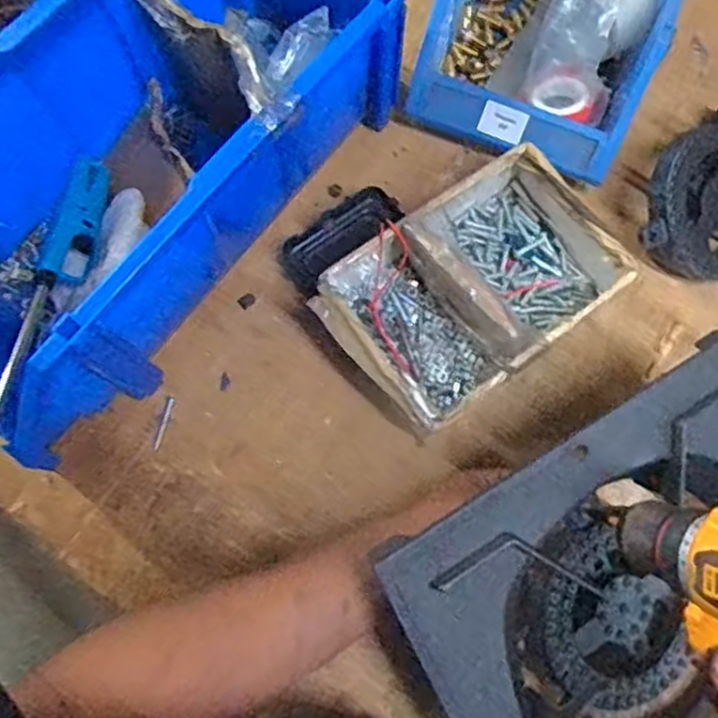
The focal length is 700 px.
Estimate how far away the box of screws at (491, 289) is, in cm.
57.4
